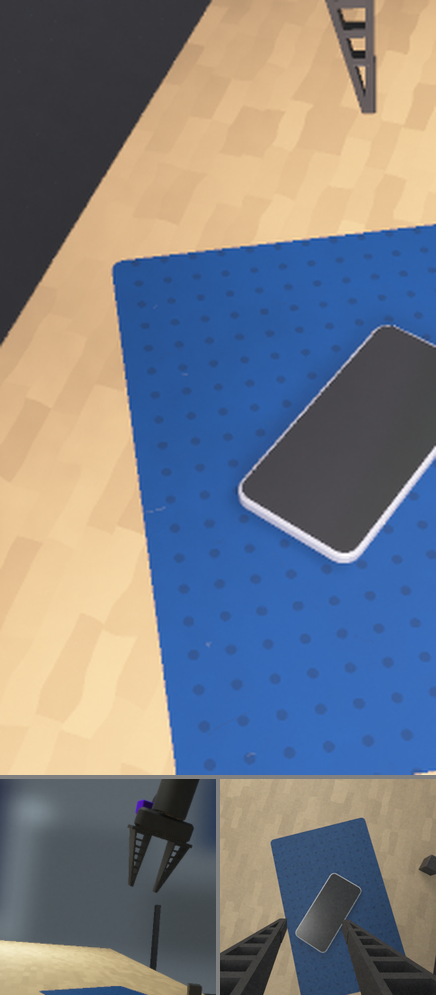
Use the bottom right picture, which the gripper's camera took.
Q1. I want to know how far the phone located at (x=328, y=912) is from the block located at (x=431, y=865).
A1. approx. 8.8 inches

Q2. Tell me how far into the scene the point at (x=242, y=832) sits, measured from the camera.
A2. approx. 14.8 inches

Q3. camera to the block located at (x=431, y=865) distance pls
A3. approx. 12.9 inches

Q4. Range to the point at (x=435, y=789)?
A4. approx. 15.0 inches

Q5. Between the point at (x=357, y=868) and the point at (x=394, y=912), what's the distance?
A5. approx. 4.7 inches

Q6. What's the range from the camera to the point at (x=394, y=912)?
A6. approx. 13.5 inches

